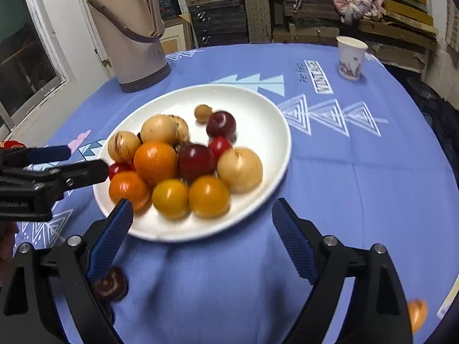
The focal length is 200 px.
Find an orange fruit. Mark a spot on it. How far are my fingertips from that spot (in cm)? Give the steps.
Where the fingertips would meet: pixel (203, 202), depth ~ 12.9 cm
Orange fruit: pixel (154, 158), depth ~ 18.7 cm
Ahead = object depth - fingertip depth = 18.7 - 12.9 = 5.8 cm
Right of the fingertips ~ -4.7 cm
Down from the fingertips ~ -2.7 cm
Straight-line distance = sqrt(ahead**2 + right**2 + down**2) = sqrt(5.8**2 + (-4.7)**2 + (-2.7)**2) = 7.9 cm
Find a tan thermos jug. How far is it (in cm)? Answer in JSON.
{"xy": [129, 26], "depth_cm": 37.4}
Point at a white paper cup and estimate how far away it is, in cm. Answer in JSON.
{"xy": [352, 49], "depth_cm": 26.3}
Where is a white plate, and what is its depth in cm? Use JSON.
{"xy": [262, 127], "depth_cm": 24.9}
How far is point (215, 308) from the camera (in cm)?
12.4
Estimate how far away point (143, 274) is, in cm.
15.9
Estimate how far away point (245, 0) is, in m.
0.99
